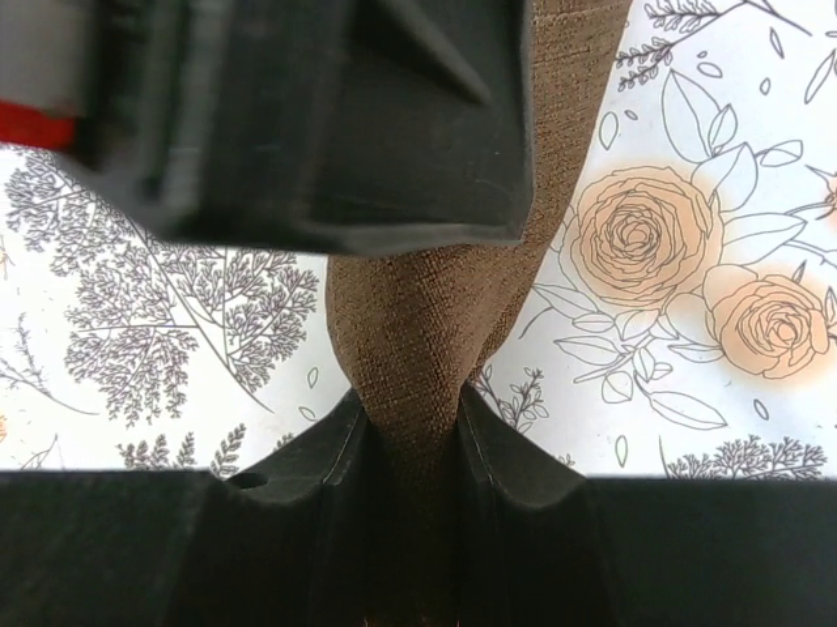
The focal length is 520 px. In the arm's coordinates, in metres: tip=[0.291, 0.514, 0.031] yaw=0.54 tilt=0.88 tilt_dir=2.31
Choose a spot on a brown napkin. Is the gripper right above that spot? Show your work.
Brown napkin: at (420, 319)
Going straight down, the gripper lands at: (421, 381)
Gap right in the image ≈ 0.012 m
Gap up in the image ≈ 0.020 m
Image right, in the arm's axes = (cos(yaw), sin(yaw)) = (cos(0.54), sin(0.54)) = (0.858, 0.514)
Image up, in the arm's axes = (-sin(yaw), cos(yaw)) = (-0.514, 0.858)
Move = gap right × image right + gap up × image up = 0.012 × (0.858, 0.514) + 0.020 × (-0.514, 0.858) = (0.000, 0.023) m
Goal = tip + move = (0.291, 0.514) + (0.000, 0.023) = (0.291, 0.537) m
Length of the move = √(0.000² + 0.023²) = 0.023 m
Lined up (within 0.02 m)? 0.023 ≥ 0.02, so no
